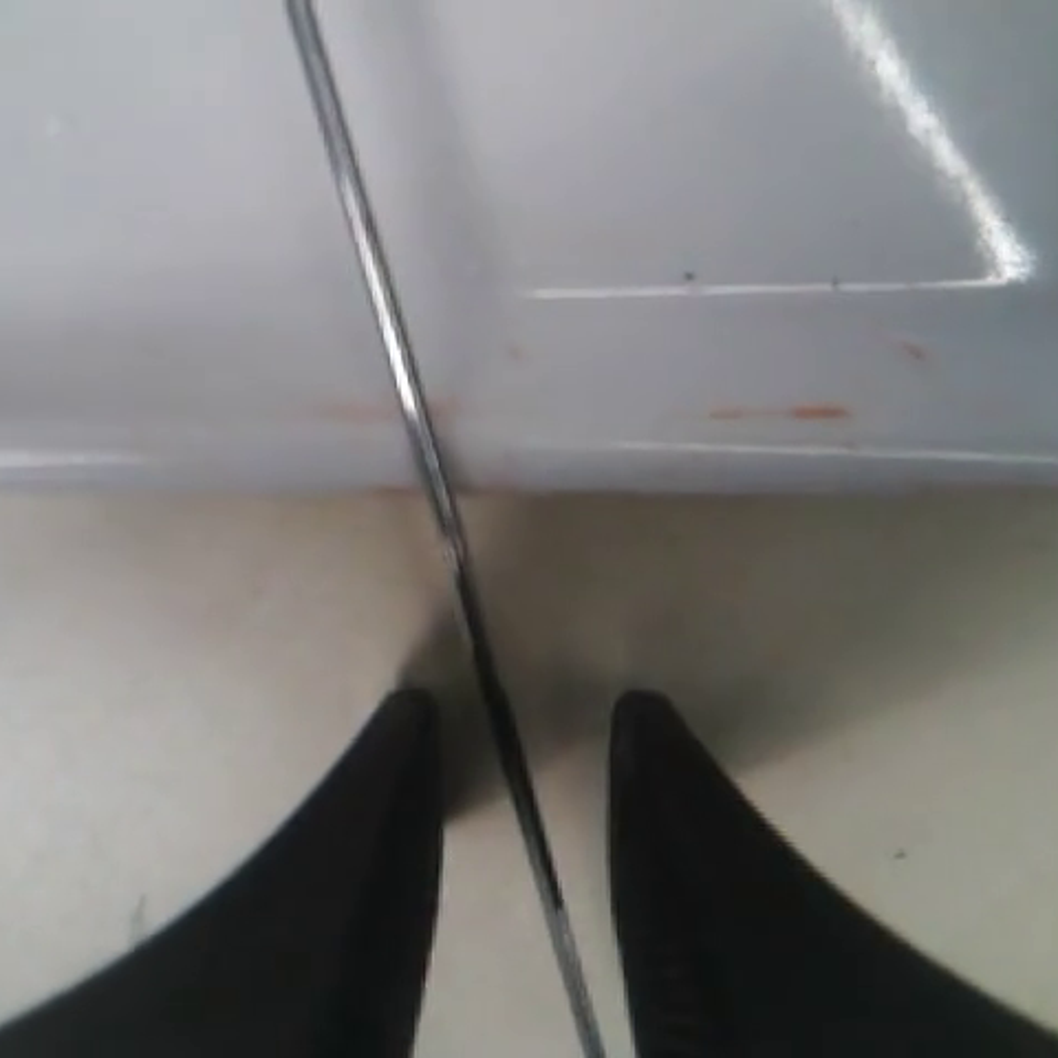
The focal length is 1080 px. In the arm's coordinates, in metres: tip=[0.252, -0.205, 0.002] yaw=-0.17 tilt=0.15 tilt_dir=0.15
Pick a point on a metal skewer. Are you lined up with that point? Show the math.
Metal skewer: pixel (349, 177)
Where the gripper would land: (526, 744)
Error right in the image ~ -0.018 m
Error up in the image ~ 0.062 m
Image right, in the arm's axes = (cos(yaw), sin(yaw)) = (cos(-0.17), sin(-0.17)) = (0.986, -0.169)
Image up, in the arm's axes = (-sin(yaw), cos(yaw)) = (0.169, 0.986)
Move = error right * image right + error up * image up = -0.018 * (0.986, -0.169) + 0.062 * (0.169, 0.986) = (-0.007, 0.064) m
Goal = tip + move = (0.252, -0.205) + (-0.007, 0.064) = (0.245, -0.141) m
Length of the move = sqrt((-0.007)**2 + 0.064**2) = 0.064 m
Lined up (within 0.02 m)? 0.064 >= 0.02, so no
